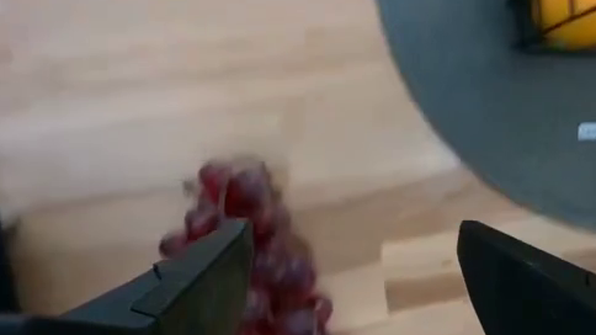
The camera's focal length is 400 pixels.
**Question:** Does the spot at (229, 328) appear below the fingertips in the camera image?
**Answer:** Yes.

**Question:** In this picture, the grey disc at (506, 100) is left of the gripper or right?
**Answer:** Right.

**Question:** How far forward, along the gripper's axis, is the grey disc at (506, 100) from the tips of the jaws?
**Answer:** 14.5 centimetres.

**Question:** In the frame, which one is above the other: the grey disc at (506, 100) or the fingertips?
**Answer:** The grey disc at (506, 100).

